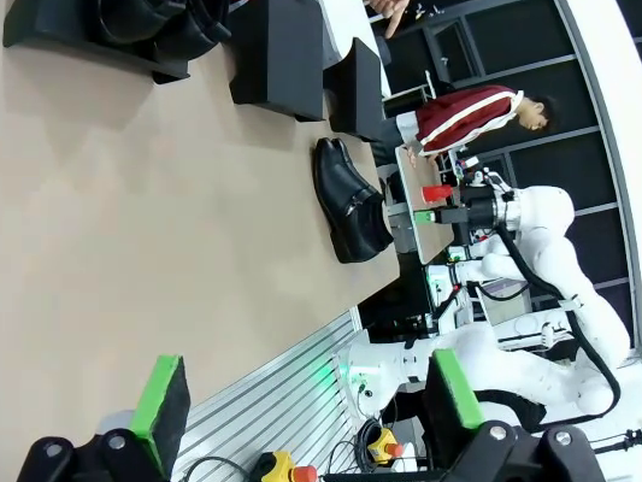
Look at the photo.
Input: How far from the camera would you say the surface at (325, 304) is (centimeters)?
Output: 82.0cm.
Input: quick q: the surface at (335, 186) farther from cam than the surface at (419, 122)? Reply YES or NO.
Output: NO.
Input: Is the surface at (119, 145) nearer to the camera than the surface at (151, 470), or the other way round?
Output: The surface at (151, 470).
Input: Which has more distance from the camera: the surface at (93, 116) or the surface at (16, 393)?
Output: The surface at (93, 116).
Input: how far the surface at (119, 145) from the surface at (151, 470)
[centimeters]
Output: 42.6cm.
